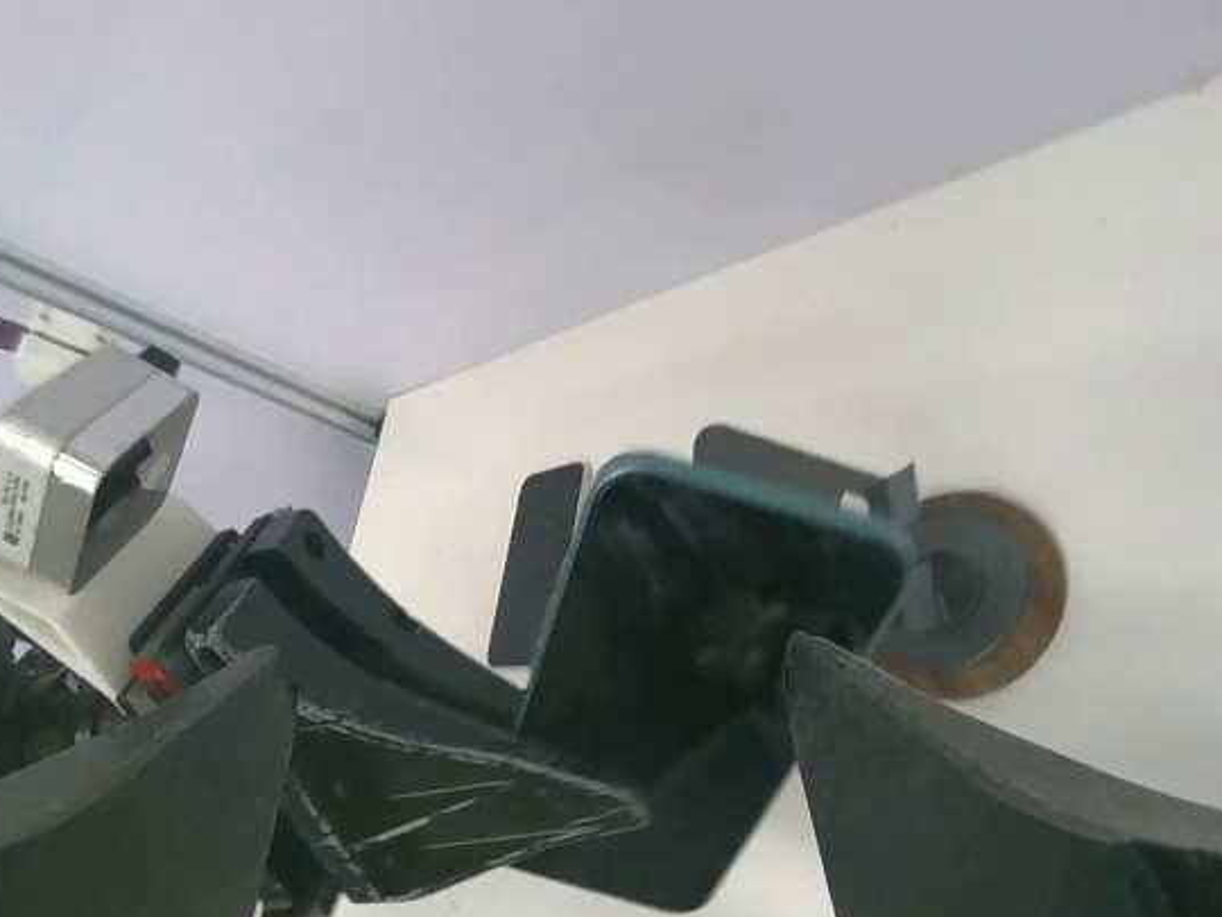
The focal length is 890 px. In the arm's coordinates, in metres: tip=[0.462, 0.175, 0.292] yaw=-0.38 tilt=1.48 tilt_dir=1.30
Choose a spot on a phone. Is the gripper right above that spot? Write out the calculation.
Phone: at (698, 567)
Going straight down, the gripper lands at: (1123, 878)
Error right in the picture ≈ 0.002 m
Error up in the picture ≈ 0.035 m
Picture right, in the arm's axes = (cos(yaw), sin(yaw)) = (cos(-0.38), sin(-0.38)) = (0.929, -0.371)
Picture up, in the arm's axes = (-sin(yaw), cos(yaw)) = (0.371, 0.929)
Move = error right * picture right + error up * picture up = 0.002 * (0.929, -0.371) + 0.035 * (0.371, 0.929) = (0.015, 0.032) m
Goal = tip + move = (0.462, 0.175) + (0.015, 0.032) = (0.477, 0.207) m
Distance to move = sqrt(0.015^2 + 0.032^2) = 0.035 m
Lined up (within 0.02 m)? 0.035 >= 0.02, so no
